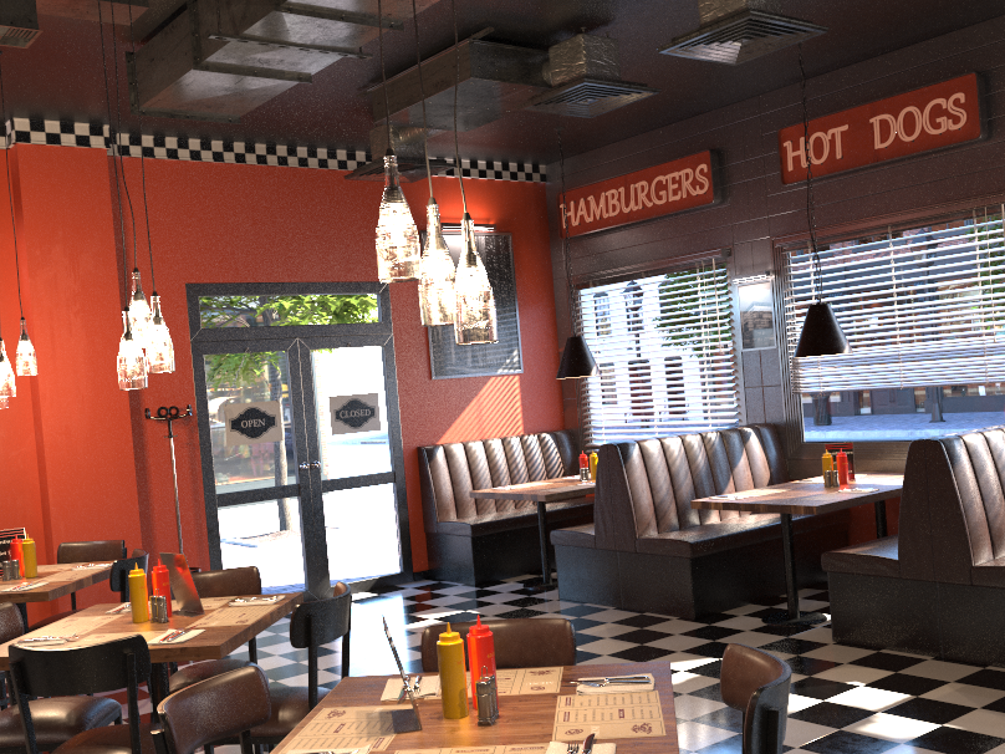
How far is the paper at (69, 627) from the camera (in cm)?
446.4
